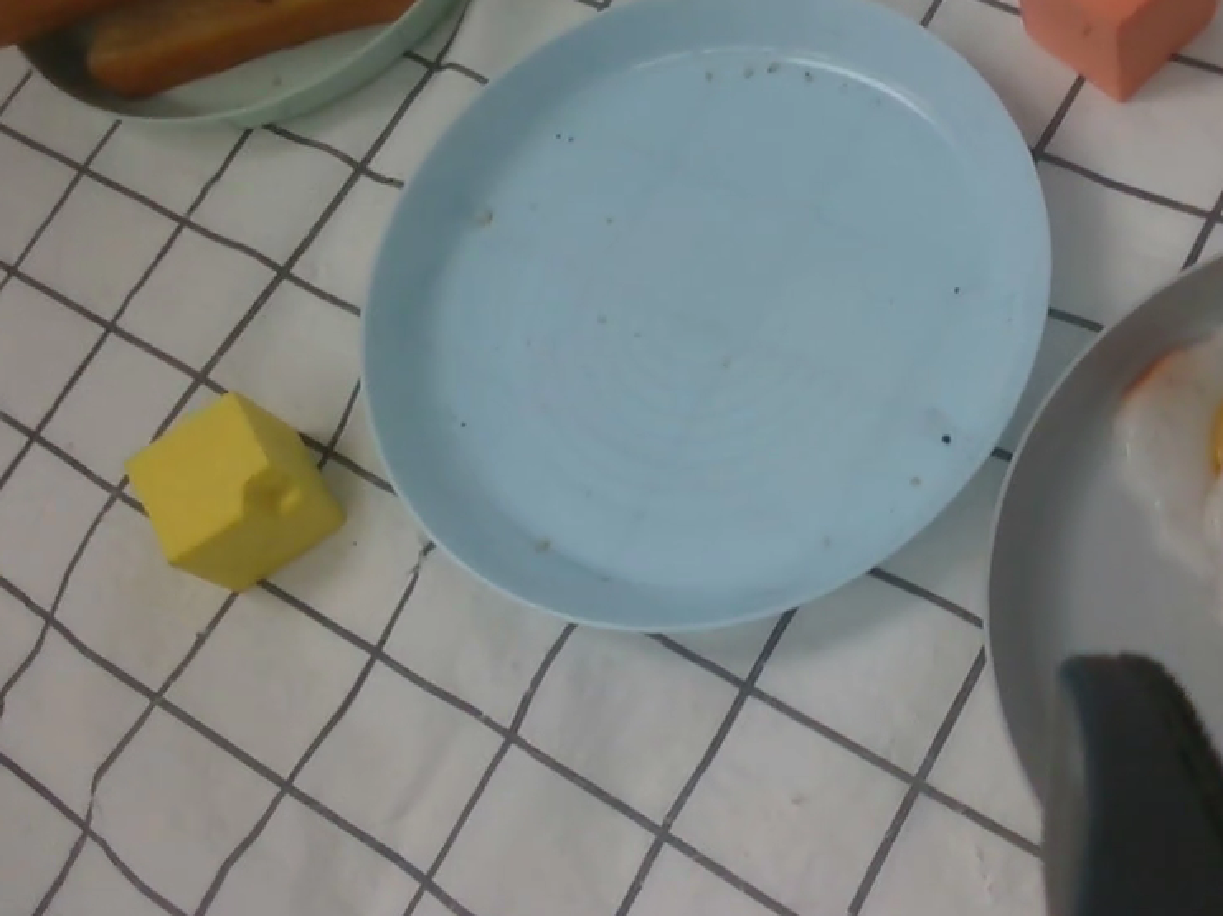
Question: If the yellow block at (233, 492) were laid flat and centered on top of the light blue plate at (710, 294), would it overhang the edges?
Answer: No

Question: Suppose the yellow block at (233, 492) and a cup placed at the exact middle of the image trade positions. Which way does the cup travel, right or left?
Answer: Left

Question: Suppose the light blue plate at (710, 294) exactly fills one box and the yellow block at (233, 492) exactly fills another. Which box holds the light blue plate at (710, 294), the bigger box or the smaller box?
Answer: The bigger box

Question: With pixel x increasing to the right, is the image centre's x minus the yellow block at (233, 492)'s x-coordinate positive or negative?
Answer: Positive

